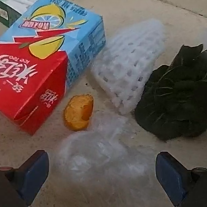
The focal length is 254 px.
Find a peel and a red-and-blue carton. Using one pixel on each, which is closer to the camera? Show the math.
Peel: pixel (79, 112), depth ≈ 20.7 cm
Red-and-blue carton: pixel (39, 62), depth ≈ 18.5 cm
Compare the depths: 18.5 < 20.7
Answer: red-and-blue carton
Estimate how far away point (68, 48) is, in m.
0.19
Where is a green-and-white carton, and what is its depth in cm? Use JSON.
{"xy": [13, 4], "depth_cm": 27.4}
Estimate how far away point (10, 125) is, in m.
0.20
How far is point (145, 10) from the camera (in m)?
0.41
